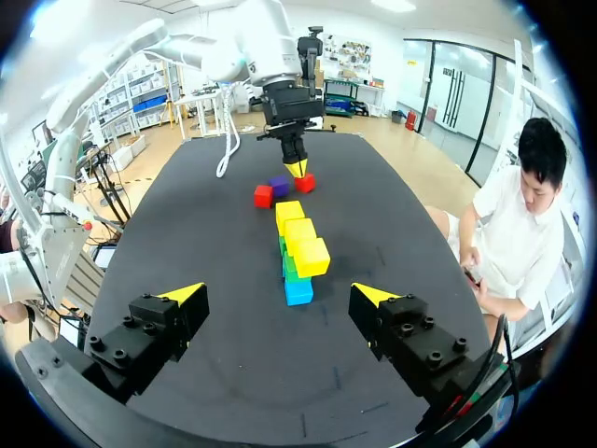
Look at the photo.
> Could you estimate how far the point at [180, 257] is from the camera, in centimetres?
Estimated at 28.7 cm.
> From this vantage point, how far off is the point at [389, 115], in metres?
Close to 3.838 m.
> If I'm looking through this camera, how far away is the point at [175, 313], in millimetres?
Somewhere near 67 mm.
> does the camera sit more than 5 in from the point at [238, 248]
Yes.
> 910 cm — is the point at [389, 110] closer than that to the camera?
Yes.
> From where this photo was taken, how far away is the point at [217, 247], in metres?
I'd estimate 0.304 m.
